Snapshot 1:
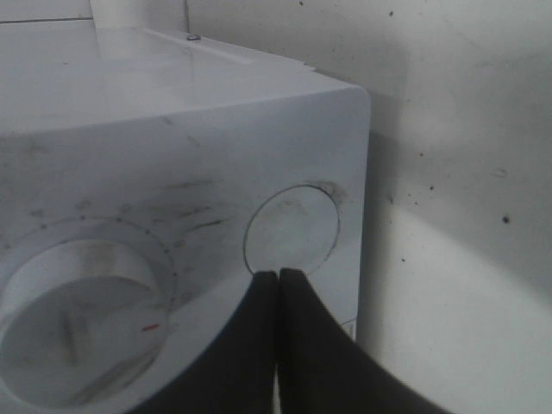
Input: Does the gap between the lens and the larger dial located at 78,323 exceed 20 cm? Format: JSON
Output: {"value": false}
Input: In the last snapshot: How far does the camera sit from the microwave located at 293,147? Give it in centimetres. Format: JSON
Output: {"value_cm": 12.7}
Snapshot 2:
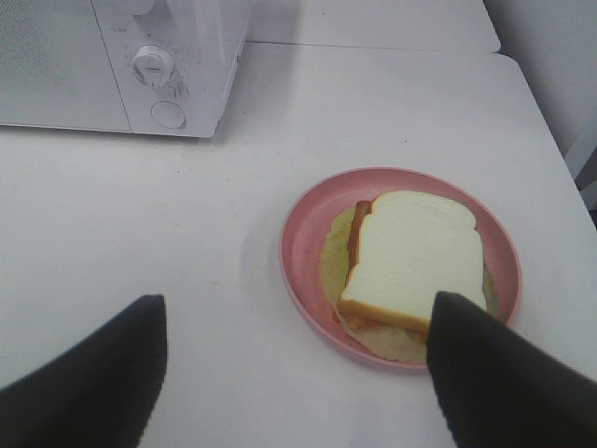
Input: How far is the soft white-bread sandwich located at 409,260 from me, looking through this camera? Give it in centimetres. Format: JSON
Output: {"value_cm": 38.1}
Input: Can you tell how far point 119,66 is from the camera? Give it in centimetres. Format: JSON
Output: {"value_cm": 46.5}
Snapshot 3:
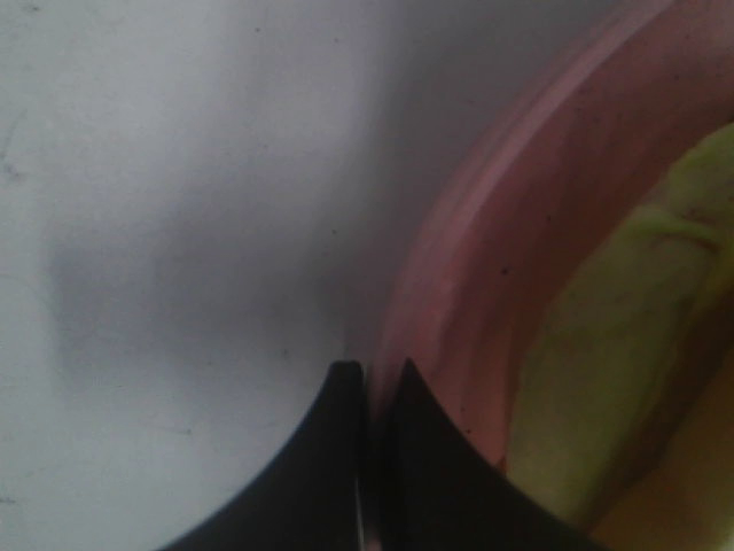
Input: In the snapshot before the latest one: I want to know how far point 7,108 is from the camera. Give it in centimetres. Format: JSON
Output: {"value_cm": 51.4}
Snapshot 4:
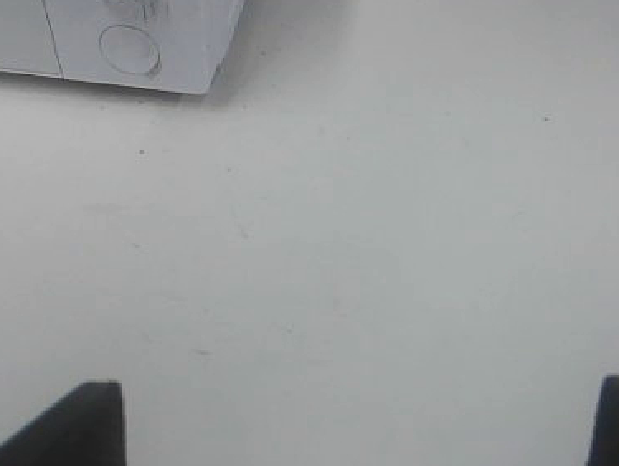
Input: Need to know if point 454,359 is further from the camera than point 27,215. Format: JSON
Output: {"value": false}
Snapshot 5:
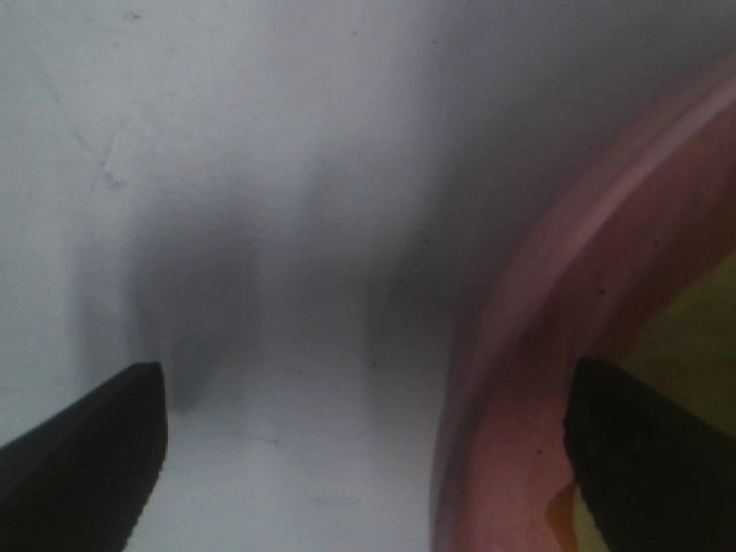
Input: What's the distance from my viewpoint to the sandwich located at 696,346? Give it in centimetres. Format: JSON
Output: {"value_cm": 12.0}
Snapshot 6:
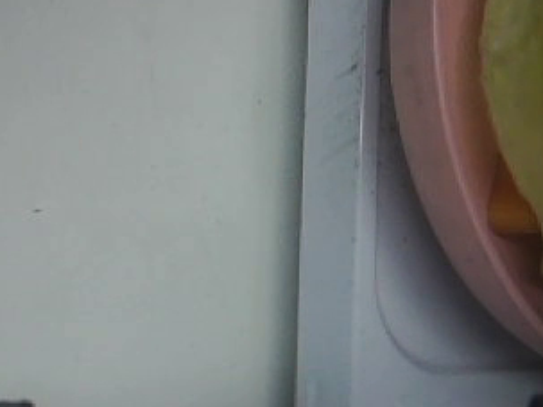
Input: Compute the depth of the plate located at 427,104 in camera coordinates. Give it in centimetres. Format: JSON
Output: {"value_cm": 23.0}
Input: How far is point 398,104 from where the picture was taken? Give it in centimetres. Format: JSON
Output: {"value_cm": 24.3}
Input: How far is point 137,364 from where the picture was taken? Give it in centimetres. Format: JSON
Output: {"value_cm": 27.5}
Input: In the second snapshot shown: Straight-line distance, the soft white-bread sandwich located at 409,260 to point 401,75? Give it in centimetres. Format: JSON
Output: {"value_cm": 35.2}
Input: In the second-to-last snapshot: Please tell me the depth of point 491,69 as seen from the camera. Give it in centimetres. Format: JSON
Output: {"value_cm": 11.6}
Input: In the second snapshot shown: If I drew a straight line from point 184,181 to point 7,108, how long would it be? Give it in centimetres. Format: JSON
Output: {"value_cm": 21.0}
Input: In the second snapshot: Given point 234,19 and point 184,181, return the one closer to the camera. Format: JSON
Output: {"value": "point 184,181"}
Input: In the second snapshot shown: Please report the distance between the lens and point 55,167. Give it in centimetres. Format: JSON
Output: {"value_cm": 51.3}
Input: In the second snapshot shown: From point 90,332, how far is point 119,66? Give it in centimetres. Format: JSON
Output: {"value_cm": 25.5}
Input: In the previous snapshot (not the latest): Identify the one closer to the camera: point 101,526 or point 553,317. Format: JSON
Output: {"value": "point 101,526"}
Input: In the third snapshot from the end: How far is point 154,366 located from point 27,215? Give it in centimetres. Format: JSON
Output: {"value_cm": 13.0}
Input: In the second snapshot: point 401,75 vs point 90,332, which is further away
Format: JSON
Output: {"value": "point 401,75"}
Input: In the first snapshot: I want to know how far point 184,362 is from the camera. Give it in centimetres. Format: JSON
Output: {"value_cm": 13.6}
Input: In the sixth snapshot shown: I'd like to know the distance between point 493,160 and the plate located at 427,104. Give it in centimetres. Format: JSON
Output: {"value_cm": 4.9}
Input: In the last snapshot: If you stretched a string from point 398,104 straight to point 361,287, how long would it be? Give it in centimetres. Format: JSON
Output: {"value_cm": 5.5}
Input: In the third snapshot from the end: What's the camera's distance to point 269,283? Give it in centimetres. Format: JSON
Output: {"value_cm": 44.4}
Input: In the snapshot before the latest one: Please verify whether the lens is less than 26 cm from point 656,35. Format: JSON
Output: {"value": true}
